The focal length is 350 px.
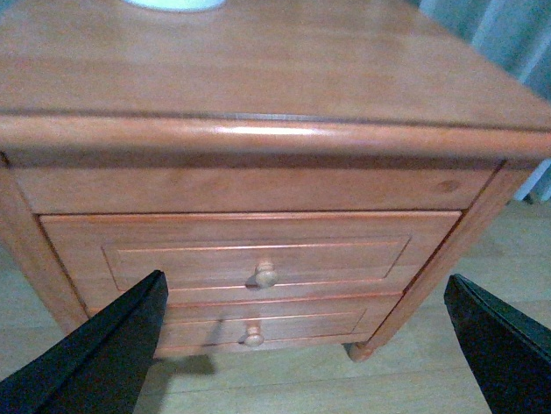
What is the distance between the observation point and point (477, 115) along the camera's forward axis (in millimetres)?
245

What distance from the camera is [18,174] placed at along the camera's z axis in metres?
0.221

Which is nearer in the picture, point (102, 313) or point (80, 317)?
point (102, 313)

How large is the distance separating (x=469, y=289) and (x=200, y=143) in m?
0.160

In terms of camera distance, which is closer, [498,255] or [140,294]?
[140,294]

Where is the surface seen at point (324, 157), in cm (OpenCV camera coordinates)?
(3.3, -3.4, 23.9)

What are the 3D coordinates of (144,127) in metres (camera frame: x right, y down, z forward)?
(-0.075, -0.045, 0.198)

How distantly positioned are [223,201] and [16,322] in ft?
1.557

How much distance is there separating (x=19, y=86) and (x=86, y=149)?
57 millimetres

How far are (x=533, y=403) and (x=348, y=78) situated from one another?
23.6cm

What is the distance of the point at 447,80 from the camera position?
284mm

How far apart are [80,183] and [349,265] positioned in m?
0.242

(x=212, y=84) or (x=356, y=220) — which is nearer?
(x=212, y=84)

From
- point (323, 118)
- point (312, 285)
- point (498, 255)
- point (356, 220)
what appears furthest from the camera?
point (498, 255)

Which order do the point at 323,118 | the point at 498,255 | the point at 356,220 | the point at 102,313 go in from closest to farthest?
1. the point at 102,313
2. the point at 323,118
3. the point at 356,220
4. the point at 498,255

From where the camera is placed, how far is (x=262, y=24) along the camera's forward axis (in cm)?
33.8

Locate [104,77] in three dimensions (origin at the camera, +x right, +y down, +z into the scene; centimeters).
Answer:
(-11.1, -8.4, 22.6)

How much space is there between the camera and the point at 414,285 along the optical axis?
0.382m

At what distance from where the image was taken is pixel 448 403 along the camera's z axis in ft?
1.792

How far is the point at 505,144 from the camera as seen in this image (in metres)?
0.231

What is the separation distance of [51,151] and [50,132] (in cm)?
1.8

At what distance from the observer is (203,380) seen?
1.727 feet

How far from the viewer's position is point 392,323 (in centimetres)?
46.6
